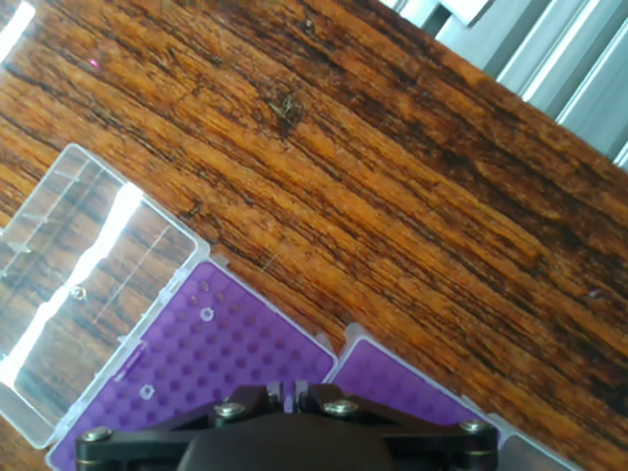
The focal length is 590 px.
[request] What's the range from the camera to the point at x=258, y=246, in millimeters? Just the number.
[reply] 320
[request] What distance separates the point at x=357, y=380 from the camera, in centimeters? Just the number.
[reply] 27.7
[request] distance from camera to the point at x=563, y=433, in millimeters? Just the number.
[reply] 328
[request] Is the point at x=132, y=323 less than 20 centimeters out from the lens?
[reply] no
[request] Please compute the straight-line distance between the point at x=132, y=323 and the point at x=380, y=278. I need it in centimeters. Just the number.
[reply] 13.7
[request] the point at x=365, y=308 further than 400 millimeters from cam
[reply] no
